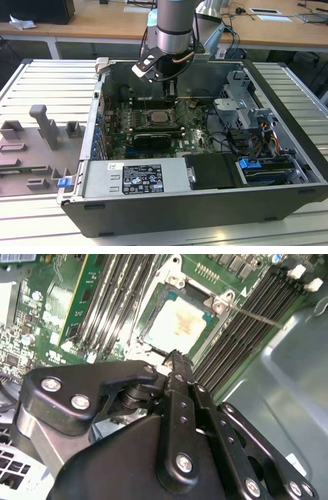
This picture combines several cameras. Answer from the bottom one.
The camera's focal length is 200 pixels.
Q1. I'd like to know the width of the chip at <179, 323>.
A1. 4.4 centimetres.

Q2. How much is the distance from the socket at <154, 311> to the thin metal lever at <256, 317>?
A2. 9.6 centimetres.

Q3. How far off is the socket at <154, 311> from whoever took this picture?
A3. 18.4 centimetres.

